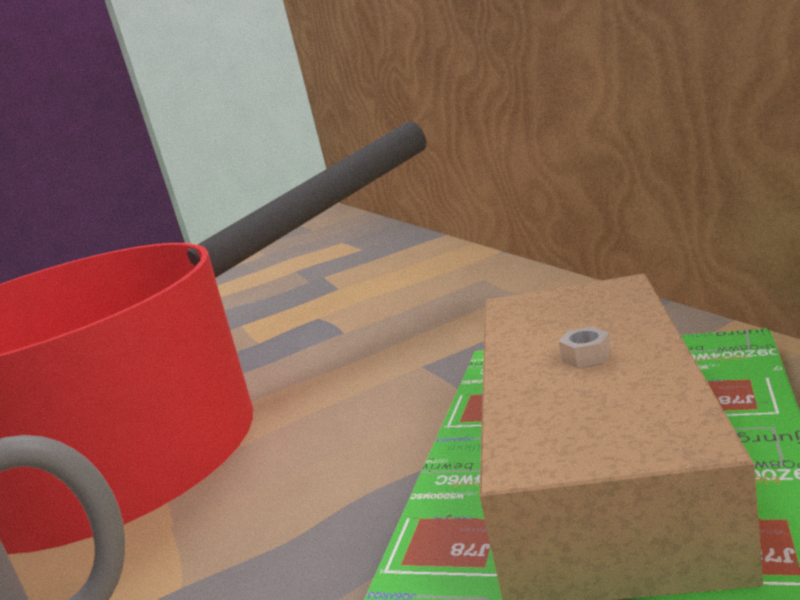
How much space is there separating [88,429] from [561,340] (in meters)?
0.21

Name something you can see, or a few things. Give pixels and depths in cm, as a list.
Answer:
- pot [143,359]: 34.0 cm

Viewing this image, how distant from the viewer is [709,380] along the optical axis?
0.33 metres

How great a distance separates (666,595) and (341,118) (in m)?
0.70

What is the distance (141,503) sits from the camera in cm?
34.9

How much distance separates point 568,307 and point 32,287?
0.33m

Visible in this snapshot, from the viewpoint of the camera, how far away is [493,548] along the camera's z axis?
0.22 metres

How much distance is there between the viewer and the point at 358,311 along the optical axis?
21.65 inches

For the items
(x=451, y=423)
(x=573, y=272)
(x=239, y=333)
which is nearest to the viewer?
(x=451, y=423)

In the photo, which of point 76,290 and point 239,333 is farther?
point 239,333

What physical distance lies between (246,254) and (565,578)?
0.28 m

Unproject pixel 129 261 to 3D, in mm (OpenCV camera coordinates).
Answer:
(-168, -24, 465)

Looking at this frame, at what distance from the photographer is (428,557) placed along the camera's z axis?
26.1 cm

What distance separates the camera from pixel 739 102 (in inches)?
13.91

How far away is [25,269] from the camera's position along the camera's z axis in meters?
3.20

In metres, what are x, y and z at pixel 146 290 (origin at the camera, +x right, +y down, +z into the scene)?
(-0.159, -0.006, 0.470)

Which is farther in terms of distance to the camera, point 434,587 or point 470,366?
point 470,366

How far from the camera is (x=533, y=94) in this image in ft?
1.63
